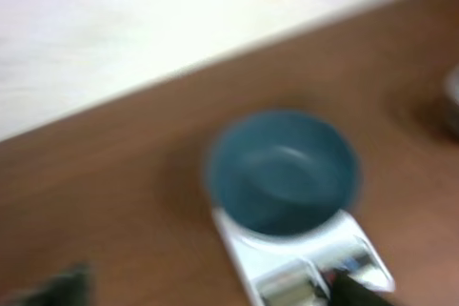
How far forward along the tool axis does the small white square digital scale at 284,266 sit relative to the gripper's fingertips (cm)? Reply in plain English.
Roughly 21.0 cm.

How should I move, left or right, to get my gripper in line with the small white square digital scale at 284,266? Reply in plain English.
Should be right.

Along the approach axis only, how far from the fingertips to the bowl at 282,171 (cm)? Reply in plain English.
The bowl at 282,171 is 30.2 cm ahead.

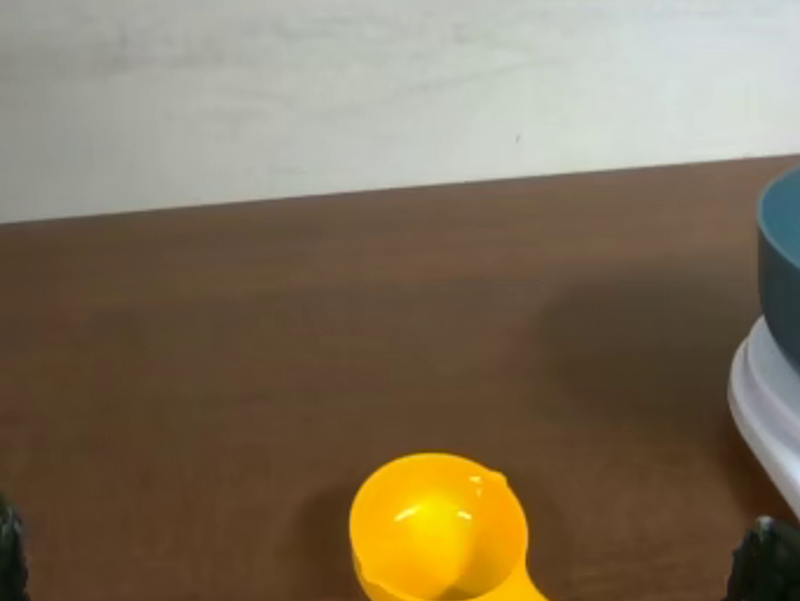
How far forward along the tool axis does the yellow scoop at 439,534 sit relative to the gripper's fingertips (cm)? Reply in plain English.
Roughly 15.4 cm.

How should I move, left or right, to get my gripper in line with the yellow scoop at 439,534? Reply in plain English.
Should be right.

